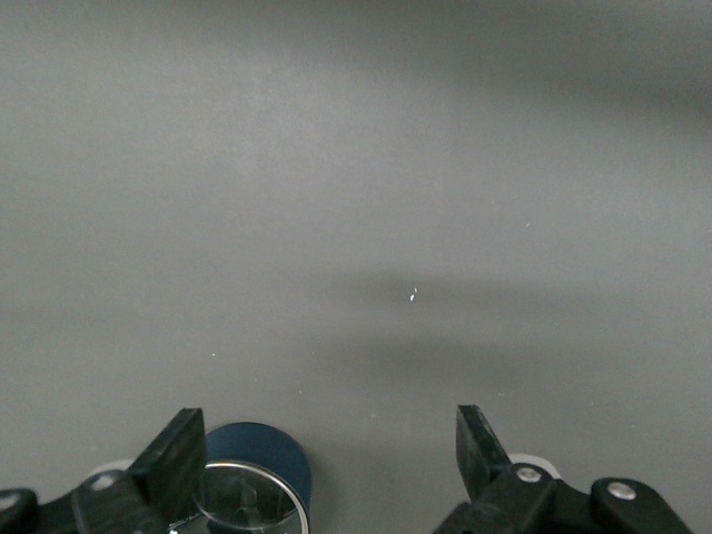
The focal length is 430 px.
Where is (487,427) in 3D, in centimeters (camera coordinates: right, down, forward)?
(3.9, 4.8, 13.2)

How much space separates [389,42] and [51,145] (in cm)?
37.2

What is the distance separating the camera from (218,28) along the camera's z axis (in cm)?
43.3

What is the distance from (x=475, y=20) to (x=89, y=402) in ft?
2.005

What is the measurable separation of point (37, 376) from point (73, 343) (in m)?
0.064

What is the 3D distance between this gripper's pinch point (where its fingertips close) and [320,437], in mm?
392

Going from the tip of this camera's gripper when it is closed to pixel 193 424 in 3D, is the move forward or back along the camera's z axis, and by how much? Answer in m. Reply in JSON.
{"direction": "back", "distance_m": 0.024}

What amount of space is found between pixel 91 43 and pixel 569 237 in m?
0.545

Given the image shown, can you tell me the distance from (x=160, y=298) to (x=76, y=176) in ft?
0.518

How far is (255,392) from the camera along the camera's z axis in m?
0.515

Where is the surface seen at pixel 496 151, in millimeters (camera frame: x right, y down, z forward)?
(147, -129, 461)

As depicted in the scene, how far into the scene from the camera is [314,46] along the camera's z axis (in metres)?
0.438

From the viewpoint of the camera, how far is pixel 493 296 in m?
0.495

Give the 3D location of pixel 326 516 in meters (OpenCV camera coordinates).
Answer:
(-0.043, 0.316, 0.551)

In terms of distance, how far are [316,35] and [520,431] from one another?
50.9 centimetres

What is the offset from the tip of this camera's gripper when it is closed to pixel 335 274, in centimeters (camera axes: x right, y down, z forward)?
(-1.7, -5.9, 32.3)

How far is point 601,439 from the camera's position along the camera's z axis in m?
0.534

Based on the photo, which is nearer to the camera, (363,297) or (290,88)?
(290,88)

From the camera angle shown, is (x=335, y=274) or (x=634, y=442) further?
(x=634, y=442)

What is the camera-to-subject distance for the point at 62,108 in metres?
0.447

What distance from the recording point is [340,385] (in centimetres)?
51.5

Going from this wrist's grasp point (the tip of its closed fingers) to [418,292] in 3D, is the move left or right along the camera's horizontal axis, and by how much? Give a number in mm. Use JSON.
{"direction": "right", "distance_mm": 78}

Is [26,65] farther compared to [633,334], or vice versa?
[633,334]

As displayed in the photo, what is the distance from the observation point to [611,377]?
1.697ft

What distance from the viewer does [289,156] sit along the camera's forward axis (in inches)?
18.11
